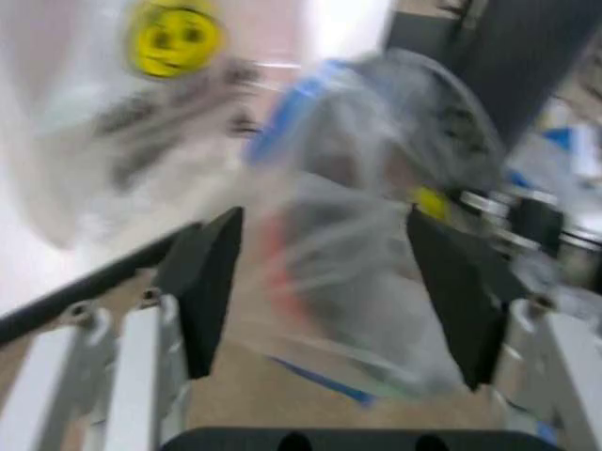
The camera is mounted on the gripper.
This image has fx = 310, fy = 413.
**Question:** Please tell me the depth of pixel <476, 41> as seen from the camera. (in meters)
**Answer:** Maybe 0.667 meters.

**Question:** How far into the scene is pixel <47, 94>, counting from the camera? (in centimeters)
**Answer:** 28.7 centimeters.

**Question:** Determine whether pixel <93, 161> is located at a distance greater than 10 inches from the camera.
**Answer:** yes

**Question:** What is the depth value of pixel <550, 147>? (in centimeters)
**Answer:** Around 79.8 centimeters.

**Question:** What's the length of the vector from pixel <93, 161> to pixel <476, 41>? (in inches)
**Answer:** Just about 29.5 inches.

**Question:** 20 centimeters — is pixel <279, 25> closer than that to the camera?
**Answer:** no

